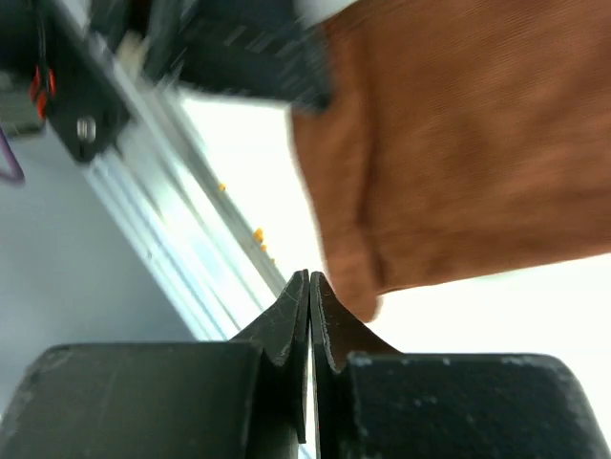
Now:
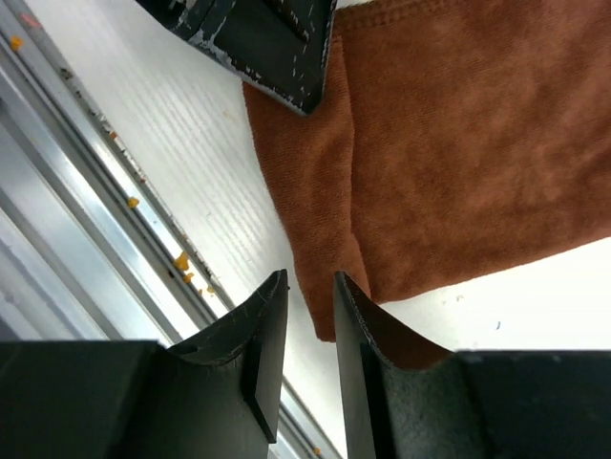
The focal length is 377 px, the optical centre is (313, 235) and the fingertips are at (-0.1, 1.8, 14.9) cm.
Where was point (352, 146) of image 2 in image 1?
[363, 138]
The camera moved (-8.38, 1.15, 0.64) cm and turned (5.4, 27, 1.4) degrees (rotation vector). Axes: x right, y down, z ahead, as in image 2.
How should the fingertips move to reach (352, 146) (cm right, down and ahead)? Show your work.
Match in image 1: (363, 138)
Lens distortion: small
Without the rotation = (363, 138) rotated by (-5.4, -27, -1.4) degrees = (179, 173)
Shift in x = 179 - 352 = -173 px
Pixels from centre = 179 - 313 = -134 px
Depth = (focal length × move right - pixels from centre × move ahead) / shift = (377 × (-8.38) - (-134) × 0.64) / (-173) = (-3159.26 - (-85.76)) / (-173) = -3073.5 / (-173) = 17.8 cm
Right of the camera = (x - centre x) × depth / focal length = (352 - 313) × 17.8 / 377 = 1.8 cm
Down from the camera = (y - centre y) × depth / focal length = (146 - 235) × 17.8 / 377 = -4.2 cm
From the fingertips = (right, down, depth) - fingertips = (1.8, -4.2, 17.8) - (-0.1, 1.8, 14.9) = (1.9, -6.0, 2.9) cm
Would the fingertips close on that exact spot? no
